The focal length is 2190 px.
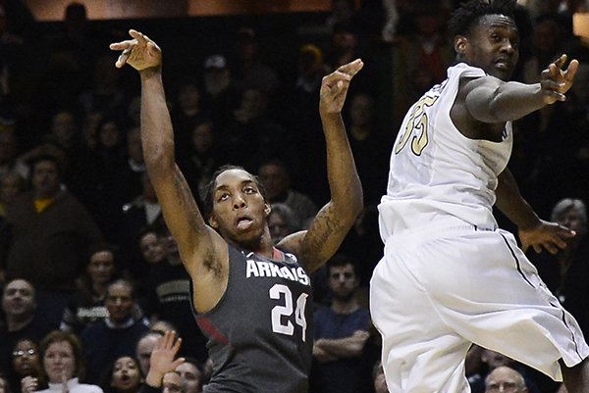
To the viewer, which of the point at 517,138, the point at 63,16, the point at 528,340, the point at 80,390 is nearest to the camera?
the point at 528,340

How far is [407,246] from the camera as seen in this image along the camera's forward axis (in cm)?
879

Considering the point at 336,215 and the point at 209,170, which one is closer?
the point at 336,215

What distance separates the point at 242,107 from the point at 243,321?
385 inches

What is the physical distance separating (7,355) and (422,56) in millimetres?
4965

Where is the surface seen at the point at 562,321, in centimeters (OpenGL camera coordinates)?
(104, -49, -855)

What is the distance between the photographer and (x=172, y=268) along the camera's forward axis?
1596 centimetres

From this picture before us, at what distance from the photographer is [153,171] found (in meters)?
8.72

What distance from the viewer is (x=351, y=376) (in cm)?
1408

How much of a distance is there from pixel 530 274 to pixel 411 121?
832mm

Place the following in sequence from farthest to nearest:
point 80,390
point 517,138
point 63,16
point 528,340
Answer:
1. point 63,16
2. point 517,138
3. point 80,390
4. point 528,340

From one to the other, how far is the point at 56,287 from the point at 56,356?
8.36ft

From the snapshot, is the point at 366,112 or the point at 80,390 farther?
the point at 366,112

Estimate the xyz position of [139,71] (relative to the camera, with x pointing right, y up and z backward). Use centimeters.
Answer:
(-62, 51, -884)

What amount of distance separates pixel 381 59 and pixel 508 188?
932cm

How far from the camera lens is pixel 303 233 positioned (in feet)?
31.7

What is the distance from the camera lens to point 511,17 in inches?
354

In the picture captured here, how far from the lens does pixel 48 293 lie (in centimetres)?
1631

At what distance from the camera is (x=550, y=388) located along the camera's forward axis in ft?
46.1

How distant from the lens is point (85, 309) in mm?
15883

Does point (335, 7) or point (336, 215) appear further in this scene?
point (335, 7)

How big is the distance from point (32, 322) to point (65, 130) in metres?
3.50

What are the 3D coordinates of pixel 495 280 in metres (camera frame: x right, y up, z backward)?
(0.78, -0.33, -8.56)
